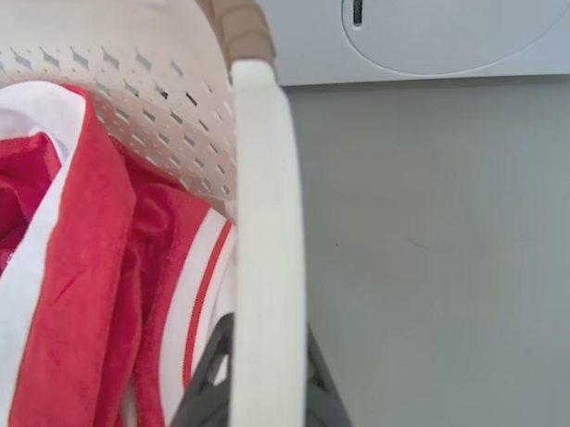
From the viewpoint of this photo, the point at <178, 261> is 177 mm away.
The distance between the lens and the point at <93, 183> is 167 mm.
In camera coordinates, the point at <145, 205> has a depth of 186 mm.
